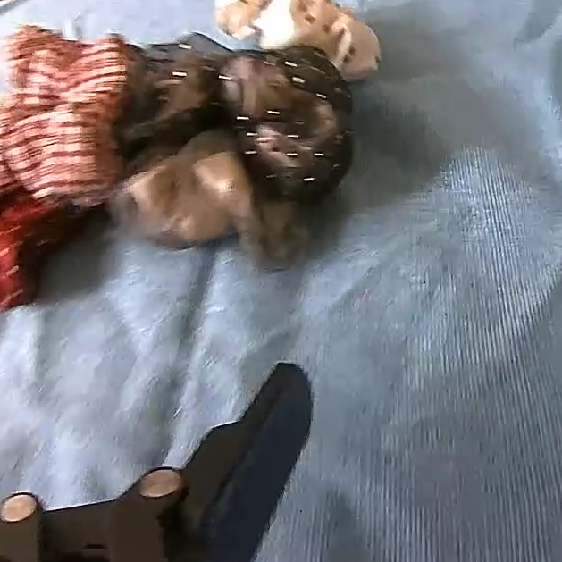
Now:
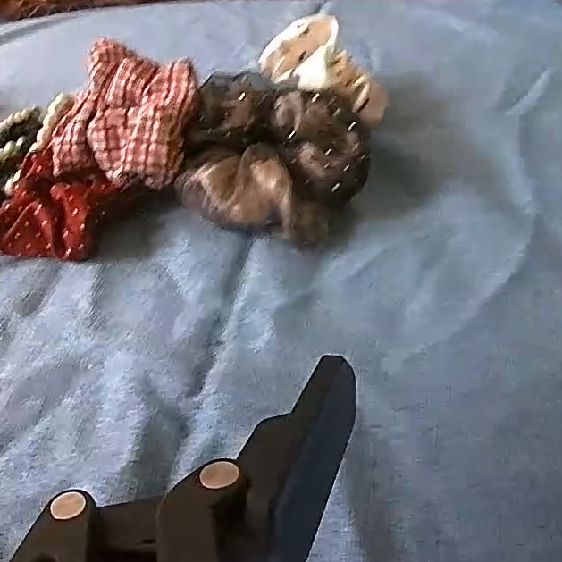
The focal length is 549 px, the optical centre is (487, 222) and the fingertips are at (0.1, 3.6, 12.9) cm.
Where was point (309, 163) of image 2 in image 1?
[271, 152]
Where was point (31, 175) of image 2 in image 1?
out of view
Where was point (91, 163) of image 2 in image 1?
[16, 184]
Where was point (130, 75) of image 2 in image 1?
[47, 68]
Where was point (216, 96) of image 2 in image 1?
[151, 77]
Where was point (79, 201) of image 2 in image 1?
[7, 237]
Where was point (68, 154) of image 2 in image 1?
out of view
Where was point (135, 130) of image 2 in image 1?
[55, 141]
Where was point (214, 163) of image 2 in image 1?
[155, 166]
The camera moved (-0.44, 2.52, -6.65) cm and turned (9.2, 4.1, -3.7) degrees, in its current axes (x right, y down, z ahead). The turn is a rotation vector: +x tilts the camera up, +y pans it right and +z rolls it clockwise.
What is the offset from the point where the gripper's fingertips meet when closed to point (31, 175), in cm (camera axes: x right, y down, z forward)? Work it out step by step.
In image 1: out of view, so can't triangulate
Depth by eye ~ 20.3 cm
Right of the camera ~ -22.8 cm
Down from the camera ~ -2.4 cm
Offset = (right, down, depth) - fingertips = (-22.8, -2.4, 20.3) - (0.1, 3.6, 12.9) = (-22.9, -6.0, 7.4) cm
Between the fingers? no
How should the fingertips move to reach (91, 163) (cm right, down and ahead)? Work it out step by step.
In image 1: (16, 184)
Lens distortion: too large to triangulate
Depth by eye ~ 20.9 cm
Right of the camera ~ -18.7 cm
Down from the camera ~ -2.8 cm
Offset = (right, down, depth) - fingertips = (-18.7, -2.8, 20.9) - (0.1, 3.6, 12.9) = (-18.8, -6.4, 8.0) cm
Between the fingers? no
